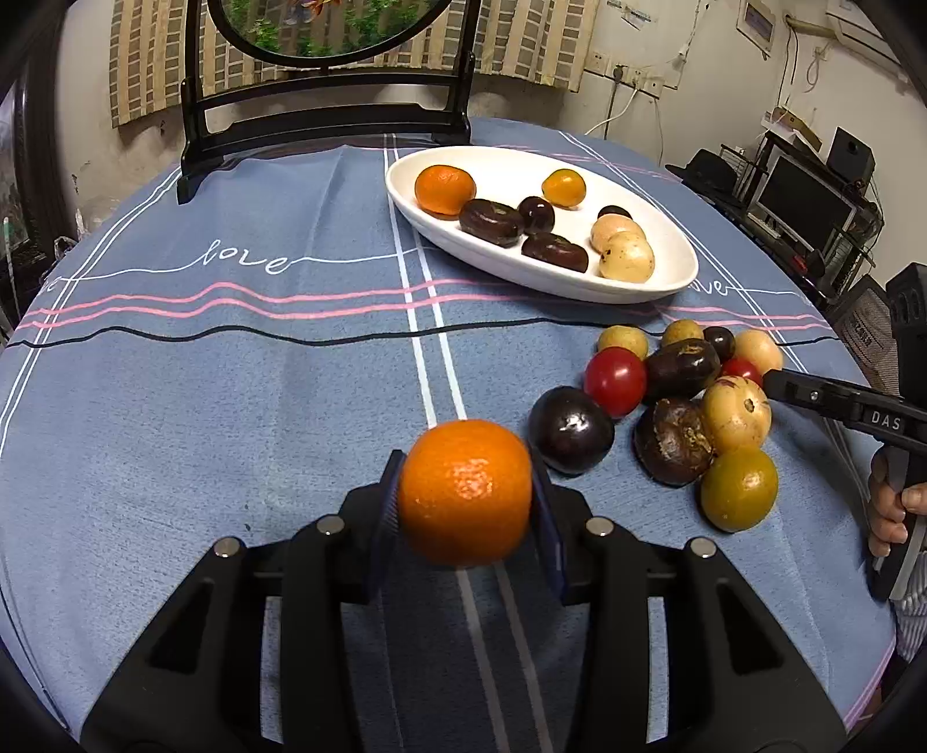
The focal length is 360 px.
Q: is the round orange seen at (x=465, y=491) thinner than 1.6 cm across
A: no
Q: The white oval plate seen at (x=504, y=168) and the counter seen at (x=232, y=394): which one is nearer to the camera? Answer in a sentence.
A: Between the white oval plate seen at (x=504, y=168) and the counter seen at (x=232, y=394), the one closer to the camera is the counter.
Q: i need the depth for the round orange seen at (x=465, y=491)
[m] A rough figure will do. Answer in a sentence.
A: The round orange seen at (x=465, y=491) appears at a camera distance of 0.09 m.
